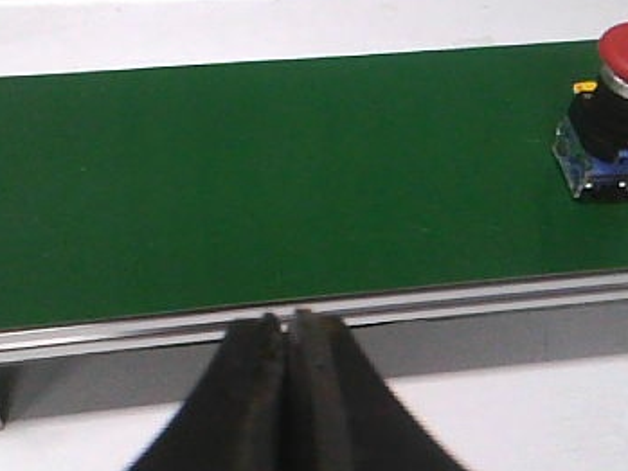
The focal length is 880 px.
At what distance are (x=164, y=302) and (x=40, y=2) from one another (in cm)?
30.7

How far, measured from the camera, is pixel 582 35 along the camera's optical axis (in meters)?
0.58

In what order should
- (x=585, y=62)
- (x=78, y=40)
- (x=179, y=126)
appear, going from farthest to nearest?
(x=78, y=40) > (x=585, y=62) > (x=179, y=126)

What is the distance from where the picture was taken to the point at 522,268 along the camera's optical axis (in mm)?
373

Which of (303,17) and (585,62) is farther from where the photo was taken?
(303,17)

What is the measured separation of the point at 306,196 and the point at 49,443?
15.3 centimetres

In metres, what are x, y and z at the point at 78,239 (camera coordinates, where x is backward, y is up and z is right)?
(-0.365, -0.002, -0.098)

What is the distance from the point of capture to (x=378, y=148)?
413 millimetres

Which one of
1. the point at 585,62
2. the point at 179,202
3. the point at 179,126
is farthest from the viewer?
the point at 585,62

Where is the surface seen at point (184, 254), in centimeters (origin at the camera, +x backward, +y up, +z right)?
(-36.5, -0.8, -5.4)

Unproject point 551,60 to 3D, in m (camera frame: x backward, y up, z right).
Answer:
(-0.460, 0.092, 0.124)

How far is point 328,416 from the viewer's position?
0.298ft

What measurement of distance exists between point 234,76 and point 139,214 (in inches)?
3.93

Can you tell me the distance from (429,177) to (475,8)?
240mm

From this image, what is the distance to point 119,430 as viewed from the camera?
0.39 meters

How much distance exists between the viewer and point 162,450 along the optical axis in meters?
0.08

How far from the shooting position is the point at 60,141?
40.1 cm

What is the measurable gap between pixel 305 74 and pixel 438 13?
0.610ft

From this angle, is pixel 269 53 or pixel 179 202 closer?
pixel 179 202

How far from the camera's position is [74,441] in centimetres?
38.4

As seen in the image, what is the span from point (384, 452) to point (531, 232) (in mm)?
315

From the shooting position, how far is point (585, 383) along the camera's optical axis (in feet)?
1.39
